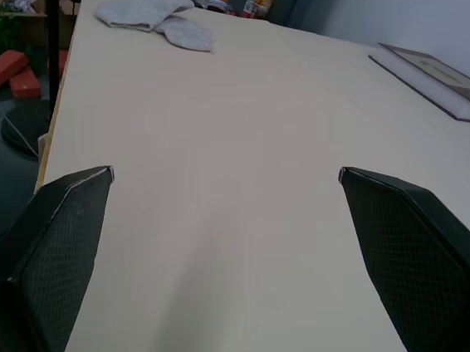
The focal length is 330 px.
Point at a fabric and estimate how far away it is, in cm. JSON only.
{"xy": [140, 12], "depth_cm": 49.1}
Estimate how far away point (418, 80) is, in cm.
63.4
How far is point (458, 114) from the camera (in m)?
0.562
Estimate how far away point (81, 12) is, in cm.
49.4
